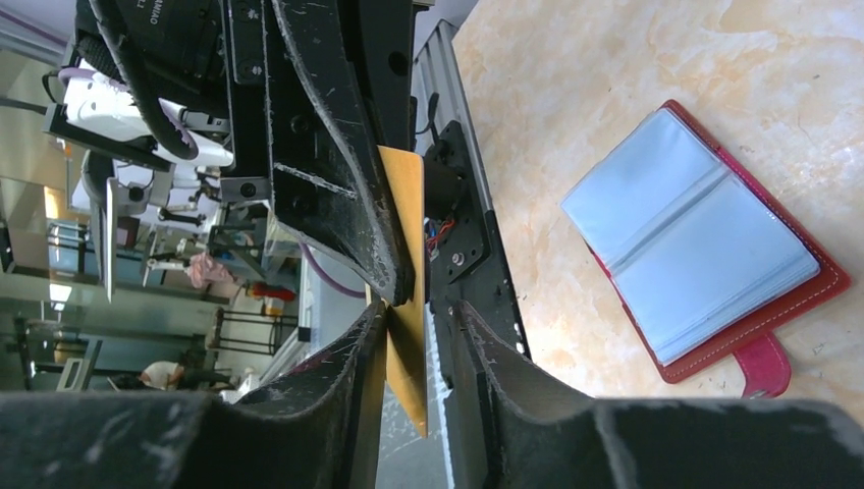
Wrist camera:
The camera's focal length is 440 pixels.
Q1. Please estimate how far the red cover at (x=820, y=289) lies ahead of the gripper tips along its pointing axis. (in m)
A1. About 0.035 meters.

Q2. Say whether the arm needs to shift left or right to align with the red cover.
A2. Right.

